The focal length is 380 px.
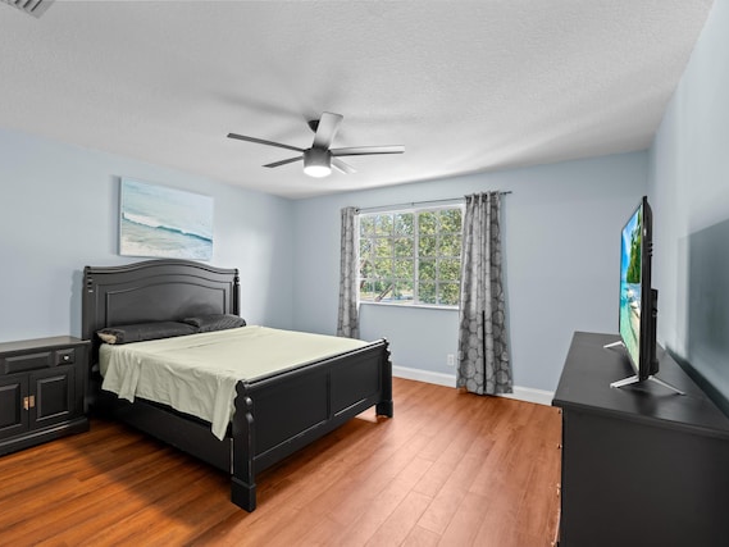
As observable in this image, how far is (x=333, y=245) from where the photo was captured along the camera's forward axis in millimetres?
5392

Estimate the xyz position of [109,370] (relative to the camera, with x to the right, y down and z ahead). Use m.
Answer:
(-2.15, 0.82, 3.13)

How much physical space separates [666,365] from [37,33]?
3475mm

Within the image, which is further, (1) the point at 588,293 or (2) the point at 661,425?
(1) the point at 588,293

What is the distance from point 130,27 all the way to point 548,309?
13.0 feet

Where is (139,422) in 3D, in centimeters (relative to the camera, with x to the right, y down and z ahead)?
(-176, 116, 290)

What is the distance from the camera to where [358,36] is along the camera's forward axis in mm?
1848

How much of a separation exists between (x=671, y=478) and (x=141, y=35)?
2.74 m

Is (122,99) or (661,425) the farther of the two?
(122,99)

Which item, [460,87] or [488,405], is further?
[488,405]

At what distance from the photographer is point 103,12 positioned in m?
1.66

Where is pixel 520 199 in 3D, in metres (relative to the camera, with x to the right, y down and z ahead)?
(1.65, -0.79, 4.07)

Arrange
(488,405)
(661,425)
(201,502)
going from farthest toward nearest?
1. (488,405)
2. (201,502)
3. (661,425)

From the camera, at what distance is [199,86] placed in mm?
2321

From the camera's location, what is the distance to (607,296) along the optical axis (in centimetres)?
362

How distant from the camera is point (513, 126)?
9.75 feet

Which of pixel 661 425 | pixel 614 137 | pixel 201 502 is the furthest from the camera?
pixel 614 137

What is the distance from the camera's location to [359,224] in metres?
5.21

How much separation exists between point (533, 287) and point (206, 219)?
12.3 ft

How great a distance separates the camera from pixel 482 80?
228cm

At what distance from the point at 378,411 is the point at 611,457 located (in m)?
2.54

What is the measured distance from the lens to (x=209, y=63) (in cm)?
207

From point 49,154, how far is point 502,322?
15.0 feet
